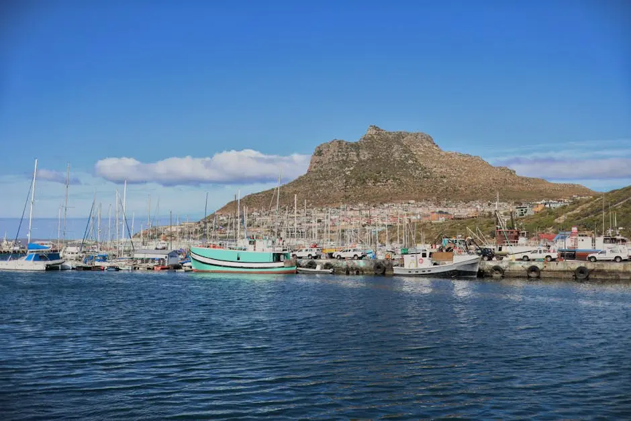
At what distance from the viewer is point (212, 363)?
78.7 feet

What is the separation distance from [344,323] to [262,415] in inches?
718

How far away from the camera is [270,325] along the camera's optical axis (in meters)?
34.6

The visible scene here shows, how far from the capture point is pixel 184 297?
5128cm

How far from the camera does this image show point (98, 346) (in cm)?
2755

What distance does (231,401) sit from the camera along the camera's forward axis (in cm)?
1866

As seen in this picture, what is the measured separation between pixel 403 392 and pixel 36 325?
2333 centimetres

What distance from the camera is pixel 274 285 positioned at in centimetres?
6569

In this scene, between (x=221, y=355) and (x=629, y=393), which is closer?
(x=629, y=393)

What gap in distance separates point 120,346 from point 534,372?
1780 cm

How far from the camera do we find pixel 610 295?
1992 inches

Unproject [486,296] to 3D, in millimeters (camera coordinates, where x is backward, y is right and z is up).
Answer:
(-51281, 14463, -7274)

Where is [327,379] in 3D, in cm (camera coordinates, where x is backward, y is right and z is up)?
(-2158, 44, -600)

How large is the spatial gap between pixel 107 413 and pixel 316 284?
49239 mm

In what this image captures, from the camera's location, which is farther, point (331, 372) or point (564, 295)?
point (564, 295)

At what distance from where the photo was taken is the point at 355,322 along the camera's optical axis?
35688mm

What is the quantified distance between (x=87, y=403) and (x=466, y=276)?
2359 inches

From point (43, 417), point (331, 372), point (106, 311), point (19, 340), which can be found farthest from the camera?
point (106, 311)

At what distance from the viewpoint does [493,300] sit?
48000mm

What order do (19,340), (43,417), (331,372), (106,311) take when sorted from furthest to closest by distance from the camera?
(106,311), (19,340), (331,372), (43,417)

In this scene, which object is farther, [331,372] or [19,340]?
[19,340]

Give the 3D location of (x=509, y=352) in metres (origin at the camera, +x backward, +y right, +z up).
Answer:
(-26.38, 8.43, -6.20)

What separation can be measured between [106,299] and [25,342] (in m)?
21.2
